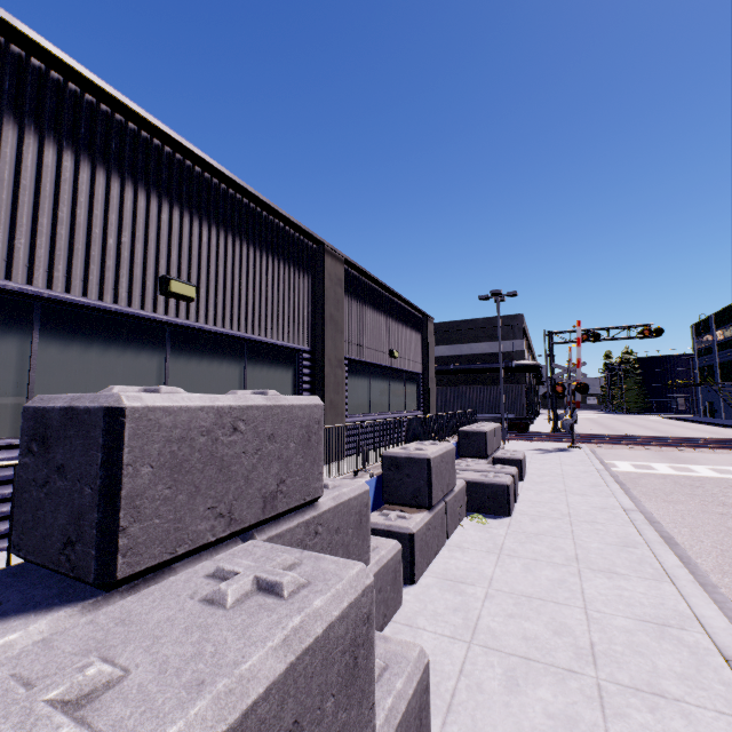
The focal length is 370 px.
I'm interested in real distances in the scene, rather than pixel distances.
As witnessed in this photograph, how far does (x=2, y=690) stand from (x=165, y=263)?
4918 mm

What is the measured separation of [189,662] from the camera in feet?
4.37

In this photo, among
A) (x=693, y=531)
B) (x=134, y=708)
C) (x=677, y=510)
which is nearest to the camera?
(x=134, y=708)

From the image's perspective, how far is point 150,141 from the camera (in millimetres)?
4980

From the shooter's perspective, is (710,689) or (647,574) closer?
(710,689)

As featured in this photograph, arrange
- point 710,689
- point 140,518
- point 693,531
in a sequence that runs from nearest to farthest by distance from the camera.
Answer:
point 140,518 → point 710,689 → point 693,531

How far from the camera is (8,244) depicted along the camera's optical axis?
3.60 m

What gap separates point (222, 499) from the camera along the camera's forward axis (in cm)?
241

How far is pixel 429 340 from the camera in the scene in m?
15.7

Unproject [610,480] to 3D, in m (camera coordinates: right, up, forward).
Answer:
(8.37, -3.94, 12.55)

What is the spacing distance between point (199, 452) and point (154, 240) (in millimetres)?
3949

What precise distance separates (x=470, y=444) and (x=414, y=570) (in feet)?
24.7

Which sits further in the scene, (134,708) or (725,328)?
(725,328)

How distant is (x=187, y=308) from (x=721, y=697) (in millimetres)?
7393

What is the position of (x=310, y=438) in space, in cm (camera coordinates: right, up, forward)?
(-50, -66, 332)

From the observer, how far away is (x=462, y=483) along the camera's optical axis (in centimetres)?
893

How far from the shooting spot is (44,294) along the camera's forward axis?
12.6ft

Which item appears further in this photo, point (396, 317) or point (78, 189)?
point (396, 317)

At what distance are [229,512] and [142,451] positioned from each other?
0.78 meters

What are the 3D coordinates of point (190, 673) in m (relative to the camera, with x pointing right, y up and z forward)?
(-0.61, -1.08, 1.28)

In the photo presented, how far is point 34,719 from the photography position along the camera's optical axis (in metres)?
1.03

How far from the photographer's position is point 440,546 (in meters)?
6.90

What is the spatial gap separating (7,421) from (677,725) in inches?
265
